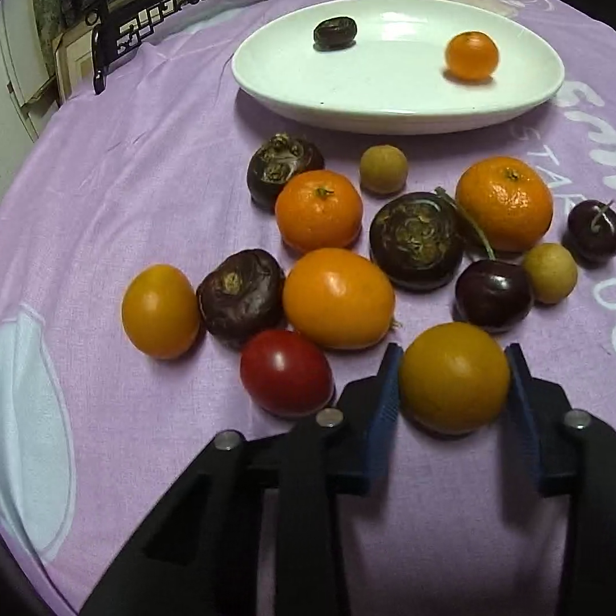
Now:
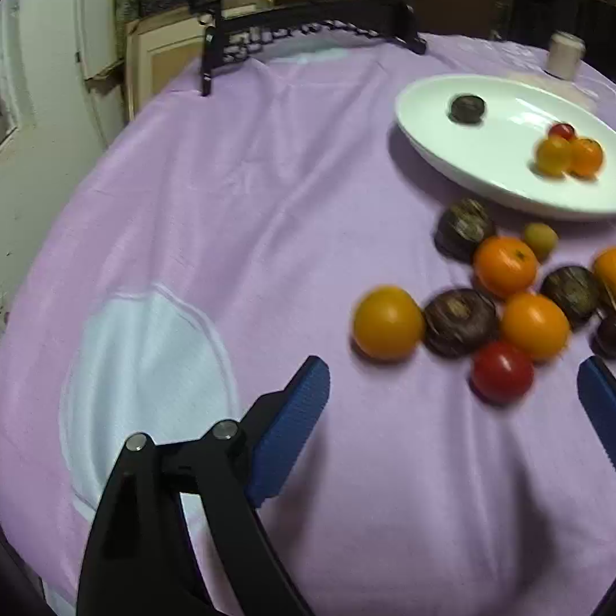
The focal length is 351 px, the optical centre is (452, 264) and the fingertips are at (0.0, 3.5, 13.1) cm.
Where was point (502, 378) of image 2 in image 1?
[272, 380]
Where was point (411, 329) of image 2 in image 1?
[181, 317]
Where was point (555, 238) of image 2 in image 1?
[404, 161]
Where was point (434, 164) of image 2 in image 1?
[266, 104]
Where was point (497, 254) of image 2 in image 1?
[293, 198]
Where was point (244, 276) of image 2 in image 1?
[65, 281]
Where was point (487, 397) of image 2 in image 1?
[261, 406]
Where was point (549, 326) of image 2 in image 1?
[353, 295]
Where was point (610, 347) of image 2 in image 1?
[481, 314]
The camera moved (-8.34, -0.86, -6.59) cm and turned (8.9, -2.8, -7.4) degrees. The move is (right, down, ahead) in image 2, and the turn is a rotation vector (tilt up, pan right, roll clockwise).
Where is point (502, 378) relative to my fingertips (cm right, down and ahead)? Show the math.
Match in image 1: (272, 380)
Lens distortion: too large to triangulate
Depth by eye: about 15.7 cm
Right of the camera: about 2.4 cm
Down from the camera: about 5.4 cm
Offset = (right, down, depth) - fingertips = (2.4, 5.4, 15.7) - (0.0, 3.5, 13.1) = (2.4, 1.9, 2.6) cm
Between the fingers? no
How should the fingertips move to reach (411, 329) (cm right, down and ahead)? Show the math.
Match in image 1: (181, 317)
Lens distortion: too large to triangulate
Depth by eye: about 16.6 cm
Right of the camera = (x - centre x) * depth / focal length = (411 - 452) * 16.6 / 351 = -1.9 cm
Down from the camera = (y - centre y) * depth / focal length = (329 - 264) * 16.6 / 351 = 3.1 cm
Offset = (right, down, depth) - fingertips = (-1.9, 3.1, 16.6) - (0.0, 3.5, 13.1) = (-1.9, -0.4, 3.5) cm
Between the fingers? no
